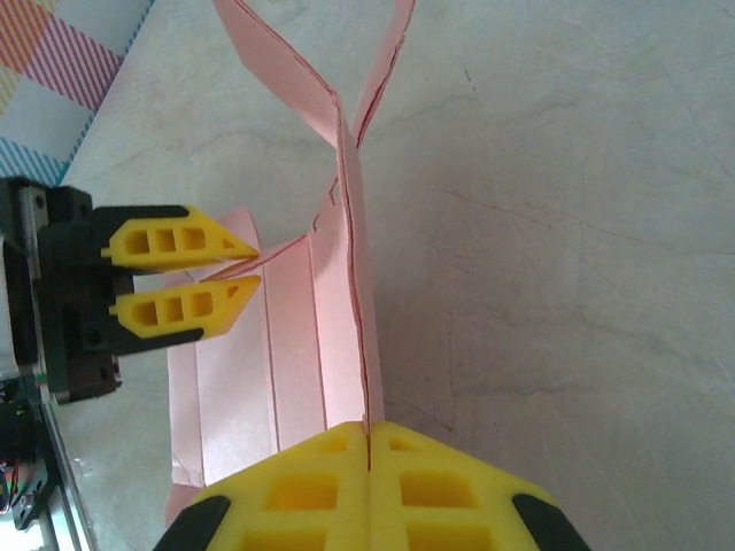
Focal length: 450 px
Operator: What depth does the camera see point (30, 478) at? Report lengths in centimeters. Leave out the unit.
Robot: 43.8
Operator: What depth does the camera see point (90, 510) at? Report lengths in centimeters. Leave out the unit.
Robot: 38.4
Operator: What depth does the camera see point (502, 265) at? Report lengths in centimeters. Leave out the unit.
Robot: 22.7
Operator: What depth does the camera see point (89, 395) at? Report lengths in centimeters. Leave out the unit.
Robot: 20.4
